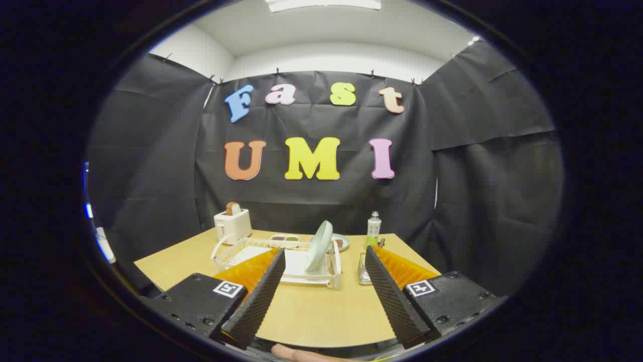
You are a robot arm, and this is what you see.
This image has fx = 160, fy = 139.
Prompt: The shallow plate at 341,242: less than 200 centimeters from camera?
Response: Yep.

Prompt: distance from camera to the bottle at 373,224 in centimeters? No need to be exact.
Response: 65

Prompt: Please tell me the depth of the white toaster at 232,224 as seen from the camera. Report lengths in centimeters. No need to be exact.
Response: 61

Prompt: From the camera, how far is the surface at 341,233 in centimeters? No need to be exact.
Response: 99

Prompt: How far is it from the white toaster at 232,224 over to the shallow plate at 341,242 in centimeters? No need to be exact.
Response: 52

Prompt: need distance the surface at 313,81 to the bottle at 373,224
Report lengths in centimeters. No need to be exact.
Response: 120

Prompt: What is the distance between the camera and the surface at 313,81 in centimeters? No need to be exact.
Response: 99

